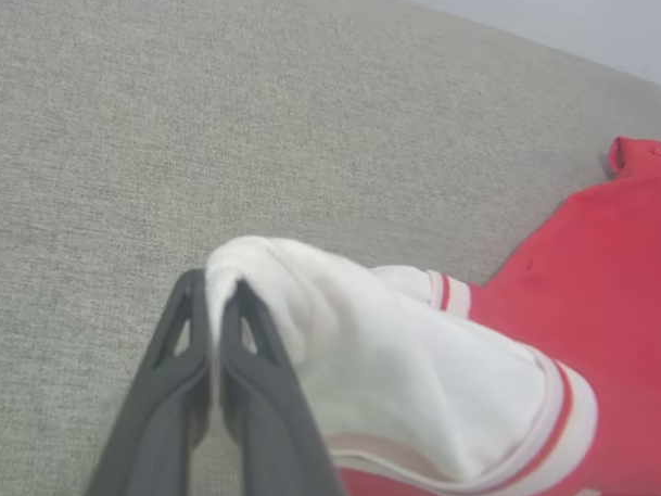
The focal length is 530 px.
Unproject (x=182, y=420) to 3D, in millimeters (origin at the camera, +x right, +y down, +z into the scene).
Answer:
(-19, 23, 69)

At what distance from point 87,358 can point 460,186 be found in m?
0.20

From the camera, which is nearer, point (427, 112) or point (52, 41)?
point (52, 41)

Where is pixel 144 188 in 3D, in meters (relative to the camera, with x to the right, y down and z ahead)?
(-0.074, -0.024, 0.205)

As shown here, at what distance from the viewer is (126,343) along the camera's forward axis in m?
0.17

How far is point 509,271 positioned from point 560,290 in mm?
24

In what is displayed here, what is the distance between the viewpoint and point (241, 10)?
0.33m

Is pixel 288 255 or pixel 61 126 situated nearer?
pixel 288 255

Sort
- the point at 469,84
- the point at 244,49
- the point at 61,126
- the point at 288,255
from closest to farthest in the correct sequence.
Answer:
the point at 288,255, the point at 61,126, the point at 244,49, the point at 469,84

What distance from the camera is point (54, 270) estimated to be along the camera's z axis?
170 millimetres

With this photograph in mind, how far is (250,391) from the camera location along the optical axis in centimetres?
7.3

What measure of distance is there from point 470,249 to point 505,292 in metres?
0.03

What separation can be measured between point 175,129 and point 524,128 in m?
0.22

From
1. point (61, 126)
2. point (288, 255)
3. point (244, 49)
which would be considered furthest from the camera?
point (244, 49)

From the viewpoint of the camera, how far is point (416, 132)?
30.2 cm

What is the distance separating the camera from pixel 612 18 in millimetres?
697

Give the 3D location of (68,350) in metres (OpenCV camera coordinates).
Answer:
(-0.082, 0.032, 0.158)

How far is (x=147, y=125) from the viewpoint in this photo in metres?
0.23

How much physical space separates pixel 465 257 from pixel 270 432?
0.20m

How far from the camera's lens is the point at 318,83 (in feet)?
0.98

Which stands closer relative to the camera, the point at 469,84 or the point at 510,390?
the point at 510,390

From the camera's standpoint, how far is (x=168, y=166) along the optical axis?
8.55 inches

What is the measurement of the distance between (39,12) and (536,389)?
0.895 ft
